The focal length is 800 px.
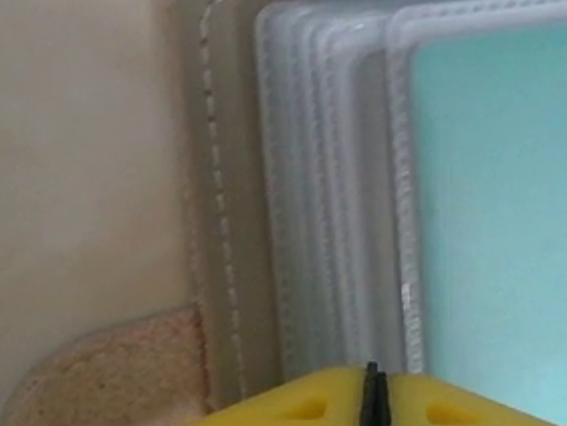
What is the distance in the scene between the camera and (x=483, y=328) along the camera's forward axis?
0.334 ft

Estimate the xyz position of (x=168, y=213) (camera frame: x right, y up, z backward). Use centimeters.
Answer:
(-1.4, 0.0, -9.8)

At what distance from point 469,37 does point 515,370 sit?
4.5 cm

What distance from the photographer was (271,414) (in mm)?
81

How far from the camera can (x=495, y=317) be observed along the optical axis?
0.10 m

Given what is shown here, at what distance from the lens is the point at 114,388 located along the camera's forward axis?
102 millimetres

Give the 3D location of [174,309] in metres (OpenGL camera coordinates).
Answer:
(-0.013, -0.012, -0.103)

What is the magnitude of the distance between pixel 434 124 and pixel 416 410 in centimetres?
3.2

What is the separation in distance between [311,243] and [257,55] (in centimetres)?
2.3

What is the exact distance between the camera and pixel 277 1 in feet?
0.30

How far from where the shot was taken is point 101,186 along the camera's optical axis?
0.312 ft

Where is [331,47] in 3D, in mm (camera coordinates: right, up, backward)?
(5, 18, -87)

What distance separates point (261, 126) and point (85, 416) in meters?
0.04

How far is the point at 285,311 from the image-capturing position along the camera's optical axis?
103 millimetres

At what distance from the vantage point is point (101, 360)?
0.10 metres

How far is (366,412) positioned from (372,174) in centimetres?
2.6

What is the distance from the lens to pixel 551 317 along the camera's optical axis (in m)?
0.10
